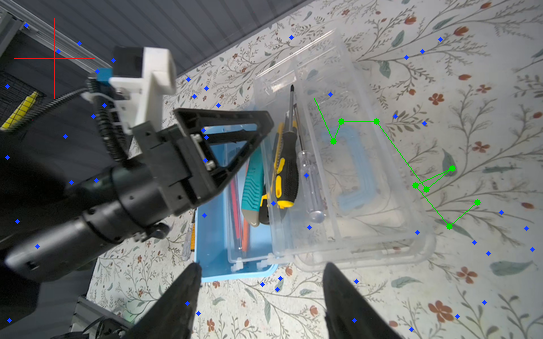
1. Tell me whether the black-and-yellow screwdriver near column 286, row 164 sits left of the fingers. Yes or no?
no
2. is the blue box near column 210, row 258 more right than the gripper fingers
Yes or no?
no
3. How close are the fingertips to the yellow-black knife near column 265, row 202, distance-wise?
16.2cm
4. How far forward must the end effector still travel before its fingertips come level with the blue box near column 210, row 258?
17.0cm
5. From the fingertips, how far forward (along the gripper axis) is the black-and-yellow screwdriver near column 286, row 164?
12.8cm
